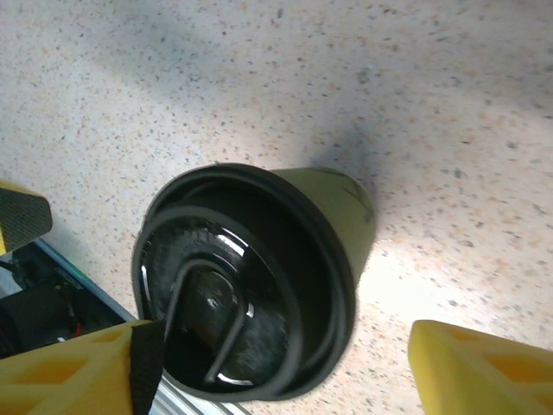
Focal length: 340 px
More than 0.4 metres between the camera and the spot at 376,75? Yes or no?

no

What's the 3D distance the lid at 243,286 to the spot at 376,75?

0.14 metres

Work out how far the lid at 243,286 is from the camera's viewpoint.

0.11 metres

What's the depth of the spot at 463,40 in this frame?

0.16 metres

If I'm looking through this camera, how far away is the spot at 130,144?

0.28 metres

